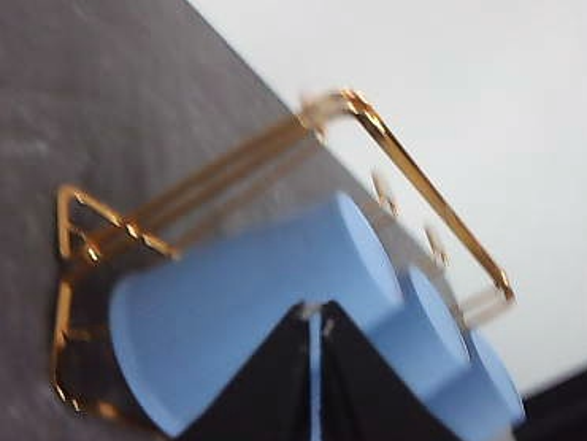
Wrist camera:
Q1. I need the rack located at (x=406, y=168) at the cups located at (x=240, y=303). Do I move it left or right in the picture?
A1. left

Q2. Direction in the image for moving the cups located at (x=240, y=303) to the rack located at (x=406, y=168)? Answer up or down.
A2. up

